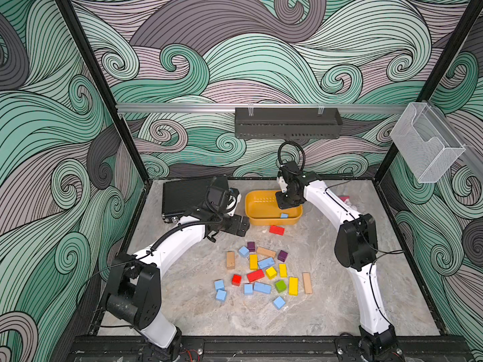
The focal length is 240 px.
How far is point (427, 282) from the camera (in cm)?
93.9
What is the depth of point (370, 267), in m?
0.625
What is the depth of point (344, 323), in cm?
80.8
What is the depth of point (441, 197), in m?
0.876
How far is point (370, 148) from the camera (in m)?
1.147
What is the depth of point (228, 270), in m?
0.924
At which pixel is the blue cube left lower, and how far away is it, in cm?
(221, 295), 84.0 cm
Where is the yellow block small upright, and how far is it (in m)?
(283, 267), 0.924 m
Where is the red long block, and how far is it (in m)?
(258, 274), 0.911 m
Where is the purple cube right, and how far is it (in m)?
(282, 255), 0.947 m
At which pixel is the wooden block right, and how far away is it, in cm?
(307, 279), 89.1 cm
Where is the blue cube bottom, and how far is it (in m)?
(279, 303), 0.824 m
